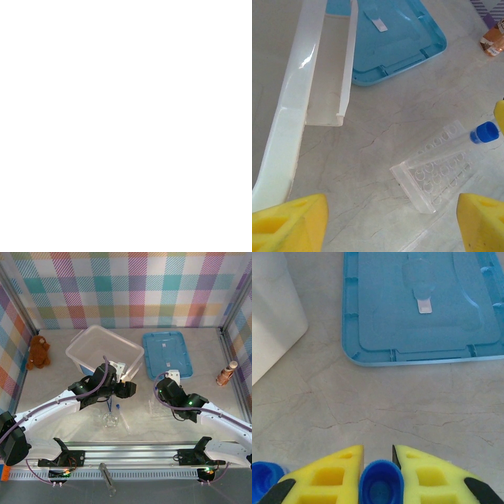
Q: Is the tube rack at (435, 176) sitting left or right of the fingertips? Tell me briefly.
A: Right, as far as I can tell.
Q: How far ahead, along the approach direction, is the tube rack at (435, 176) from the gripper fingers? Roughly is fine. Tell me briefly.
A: Around 184 millimeters forward.
